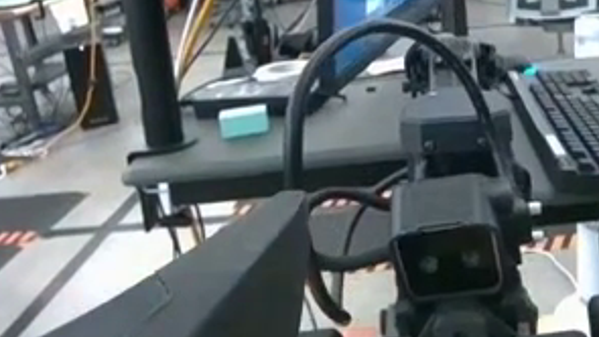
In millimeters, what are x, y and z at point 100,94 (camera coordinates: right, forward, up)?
(-1277, 4496, 495)

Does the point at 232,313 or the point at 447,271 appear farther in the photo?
the point at 447,271

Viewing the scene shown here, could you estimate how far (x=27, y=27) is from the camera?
4.529m

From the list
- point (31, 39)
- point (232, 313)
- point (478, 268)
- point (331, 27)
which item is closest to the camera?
point (232, 313)

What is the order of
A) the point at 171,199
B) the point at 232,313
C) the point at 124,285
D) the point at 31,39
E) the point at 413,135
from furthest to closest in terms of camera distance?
1. the point at 31,39
2. the point at 124,285
3. the point at 171,199
4. the point at 413,135
5. the point at 232,313

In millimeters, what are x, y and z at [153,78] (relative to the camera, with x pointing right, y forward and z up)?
(-177, 839, 113)

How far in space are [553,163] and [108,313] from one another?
780mm

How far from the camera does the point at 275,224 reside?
9.4 cm

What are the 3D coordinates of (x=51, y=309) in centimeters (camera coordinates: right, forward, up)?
(-85.6, 251.7, -48.8)

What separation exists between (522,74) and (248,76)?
1.548ft

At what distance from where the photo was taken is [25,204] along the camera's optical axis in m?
3.432

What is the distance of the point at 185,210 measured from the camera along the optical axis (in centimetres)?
91.2

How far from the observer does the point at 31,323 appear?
2.456 meters

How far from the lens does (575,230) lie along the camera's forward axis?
0.820 meters

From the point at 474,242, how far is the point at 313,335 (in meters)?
0.084

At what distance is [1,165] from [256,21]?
10.458 ft

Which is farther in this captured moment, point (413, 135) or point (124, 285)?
point (124, 285)

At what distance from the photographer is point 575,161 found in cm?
75.2

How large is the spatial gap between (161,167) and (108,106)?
12.583 ft

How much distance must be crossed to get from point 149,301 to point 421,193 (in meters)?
0.232

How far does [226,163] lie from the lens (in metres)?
0.815

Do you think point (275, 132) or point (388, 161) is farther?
point (275, 132)

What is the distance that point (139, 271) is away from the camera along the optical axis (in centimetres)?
267.7
